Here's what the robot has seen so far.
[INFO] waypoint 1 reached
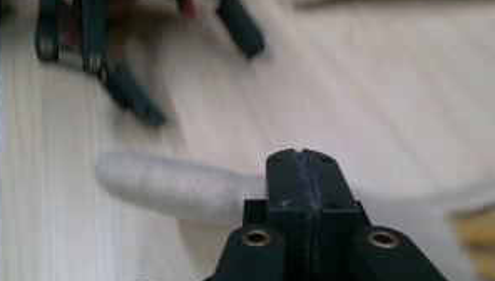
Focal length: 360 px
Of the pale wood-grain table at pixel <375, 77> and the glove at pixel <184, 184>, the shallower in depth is the glove.
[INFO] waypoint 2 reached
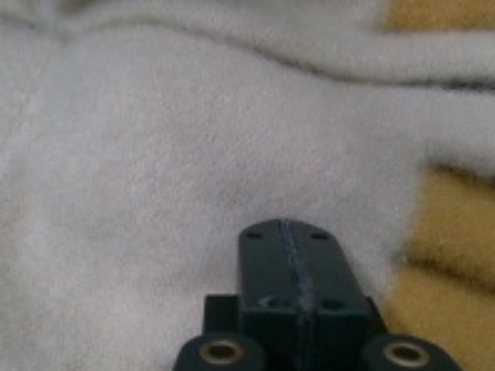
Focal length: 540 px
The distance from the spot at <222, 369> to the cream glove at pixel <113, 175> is two inches.
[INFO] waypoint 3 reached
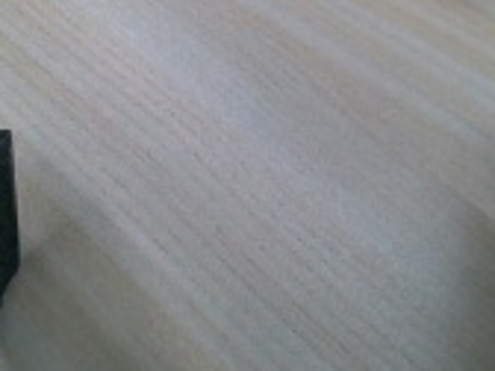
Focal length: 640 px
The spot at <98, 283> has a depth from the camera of four inches.
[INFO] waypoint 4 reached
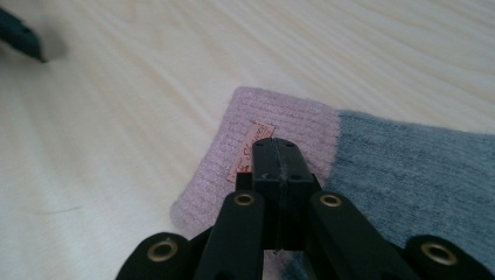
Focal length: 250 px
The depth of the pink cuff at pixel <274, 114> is five inches.
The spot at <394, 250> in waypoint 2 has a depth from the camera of four inches.
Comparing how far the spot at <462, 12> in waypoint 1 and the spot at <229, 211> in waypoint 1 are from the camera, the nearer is the spot at <229, 211> in waypoint 1.
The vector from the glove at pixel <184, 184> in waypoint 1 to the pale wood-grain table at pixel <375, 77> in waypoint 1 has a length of six inches.
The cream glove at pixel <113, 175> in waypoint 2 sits four inches from the camera.
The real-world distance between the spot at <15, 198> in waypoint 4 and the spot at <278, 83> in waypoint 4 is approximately six inches.
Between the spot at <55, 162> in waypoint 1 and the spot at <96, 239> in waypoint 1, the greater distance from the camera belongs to the spot at <55, 162> in waypoint 1.
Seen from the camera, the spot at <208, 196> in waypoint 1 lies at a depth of six inches.
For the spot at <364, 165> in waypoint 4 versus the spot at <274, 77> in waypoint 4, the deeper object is the spot at <274, 77> in waypoint 4.
